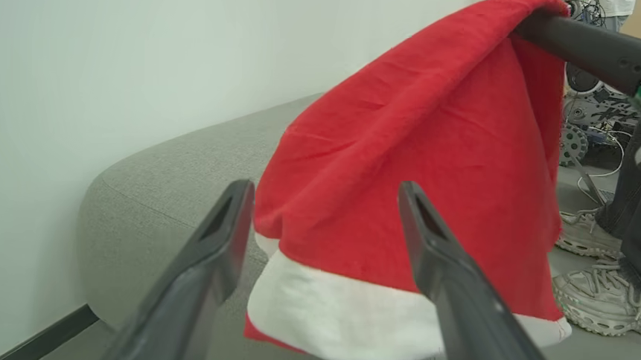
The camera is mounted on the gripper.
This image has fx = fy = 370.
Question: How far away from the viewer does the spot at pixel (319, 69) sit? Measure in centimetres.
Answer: Around 101.9 cm.

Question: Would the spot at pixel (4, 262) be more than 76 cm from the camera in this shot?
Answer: No.

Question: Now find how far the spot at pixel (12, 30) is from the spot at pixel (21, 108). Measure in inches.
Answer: Around 3.8 in.

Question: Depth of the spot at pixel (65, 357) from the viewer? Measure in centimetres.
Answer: Around 57.7 cm.

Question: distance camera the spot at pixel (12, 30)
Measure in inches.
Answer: Around 16.2 in.

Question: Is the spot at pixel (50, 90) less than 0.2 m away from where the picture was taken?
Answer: No.

